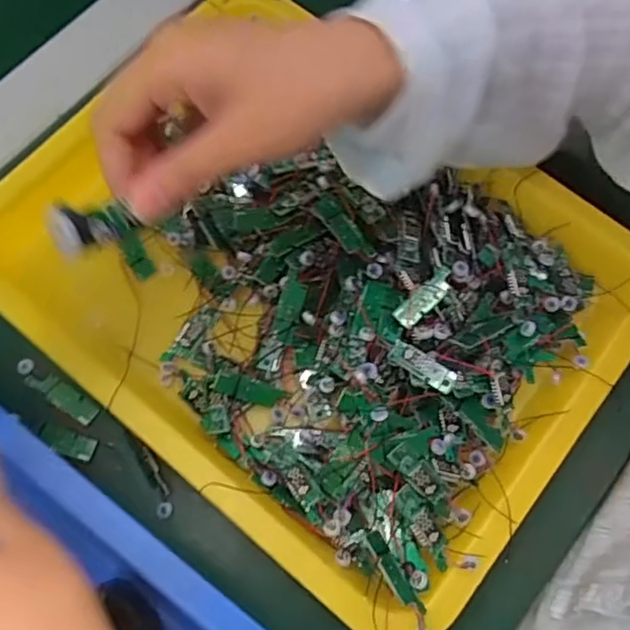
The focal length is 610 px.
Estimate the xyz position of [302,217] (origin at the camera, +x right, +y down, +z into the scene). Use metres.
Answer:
(-0.008, -0.056, 0.352)

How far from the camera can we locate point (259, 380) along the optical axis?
337 millimetres

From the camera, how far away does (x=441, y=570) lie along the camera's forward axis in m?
0.29

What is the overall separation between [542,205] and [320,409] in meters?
0.18

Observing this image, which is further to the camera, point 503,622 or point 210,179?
point 503,622

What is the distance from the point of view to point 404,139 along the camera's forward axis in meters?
0.26

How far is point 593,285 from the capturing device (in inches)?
14.32

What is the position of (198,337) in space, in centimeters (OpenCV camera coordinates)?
(-6.7, 1.3, 34.7)

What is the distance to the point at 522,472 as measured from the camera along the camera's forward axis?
1.028 ft

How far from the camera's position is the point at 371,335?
1.026 feet

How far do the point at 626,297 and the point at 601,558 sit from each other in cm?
13.9

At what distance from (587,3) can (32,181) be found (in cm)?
28.4

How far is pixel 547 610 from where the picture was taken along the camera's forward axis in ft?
1.08

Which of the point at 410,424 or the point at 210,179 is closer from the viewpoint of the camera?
the point at 210,179

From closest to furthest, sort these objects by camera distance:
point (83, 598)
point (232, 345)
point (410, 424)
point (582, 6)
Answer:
point (83, 598), point (582, 6), point (410, 424), point (232, 345)

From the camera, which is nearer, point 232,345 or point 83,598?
point 83,598

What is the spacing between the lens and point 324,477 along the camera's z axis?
0.31m

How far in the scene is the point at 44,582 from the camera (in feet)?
0.75

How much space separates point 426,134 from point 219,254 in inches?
6.02

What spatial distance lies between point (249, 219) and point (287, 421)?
0.389 feet

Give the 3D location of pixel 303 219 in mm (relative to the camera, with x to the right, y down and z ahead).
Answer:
(-7, -55, 352)

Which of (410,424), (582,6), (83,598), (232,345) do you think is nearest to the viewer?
(83,598)

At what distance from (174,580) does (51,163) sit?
225 mm
